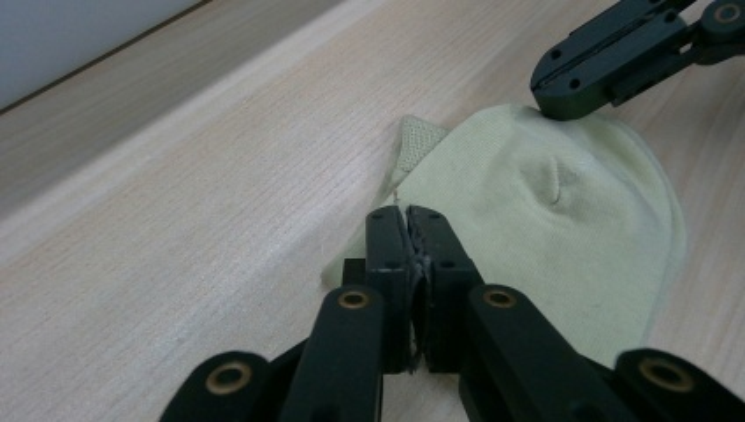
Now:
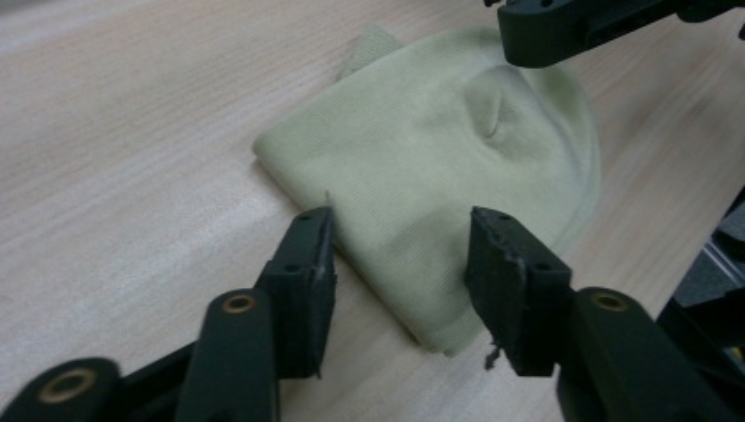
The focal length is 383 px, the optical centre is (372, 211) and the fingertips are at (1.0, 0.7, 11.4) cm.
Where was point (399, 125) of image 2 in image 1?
[460, 216]
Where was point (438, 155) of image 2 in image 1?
[507, 236]
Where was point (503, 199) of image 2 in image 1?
[590, 266]
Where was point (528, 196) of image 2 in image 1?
[615, 256]
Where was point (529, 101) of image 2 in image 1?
[586, 159]
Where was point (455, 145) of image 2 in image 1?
[522, 220]
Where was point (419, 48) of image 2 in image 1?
[460, 134]
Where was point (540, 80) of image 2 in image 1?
[589, 135]
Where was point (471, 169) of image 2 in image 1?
[546, 242]
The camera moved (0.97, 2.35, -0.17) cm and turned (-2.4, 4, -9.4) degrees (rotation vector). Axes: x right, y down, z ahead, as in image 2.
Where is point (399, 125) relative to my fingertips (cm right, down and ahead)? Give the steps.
Match in image 1: (460, 216)
Lens distortion: small
Corrected for the turn = (460, 216) rotated by (2.4, -4, 9.4) degrees = (432, 212)
Shift in y = 212 - 125 = 87 px
Pixels from centre = 212 - 211 = 1 px
Depth = (focal length · move down - pixels from centre · move ahead) / shift = (383 · 2.35 - 1 · (-0.17)) / 87 = (900.05 - (-0.17)) / 87 = 900.22 / 87 = 10.3 cm
Right of the camera = (x - centre x) · depth / focal length = (399 - 372) · 10.3 / 383 = 0.7 cm
Down from the camera = (y - centre y) · depth / focal length = (125 - 211) · 10.3 / 383 = -2.3 cm
Offset = (right, down, depth) - fingertips = (0.7, -2.3, 10.3) - (1.0, 0.7, 11.4) = (-0.3, -3.0, -1.1) cm
Is that point where the fingertips would close? no
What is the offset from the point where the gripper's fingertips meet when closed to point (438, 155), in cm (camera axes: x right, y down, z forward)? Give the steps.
Match in image 1: (507, 236)
Lens distortion: small
Corrected for the turn = (507, 236) rotated by (2.4, -4, 9.4) degrees = (473, 239)
Shift in y = 239 - 155 = 84 px
Pixels from centre = 239 - 211 = 28 px
Depth = (focal length · move down - pixels from centre · move ahead) / shift = (383 · 2.35 - 28 · (-0.17)) / 84 = (900.05 - (-4.76)) / 84 = 904.81 / 84 = 10.8 cm
Right of the camera = (x - centre x) · depth / focal length = (438 - 372) · 10.8 / 383 = 1.9 cm
Down from the camera = (y - centre y) · depth / focal length = (155 - 211) · 10.8 / 383 = -1.6 cm
Offset = (right, down, depth) - fingertips = (1.9, -1.6, 10.8) - (1.0, 0.7, 11.4) = (0.9, -2.3, -0.6) cm
Is that point where the fingertips would close? no
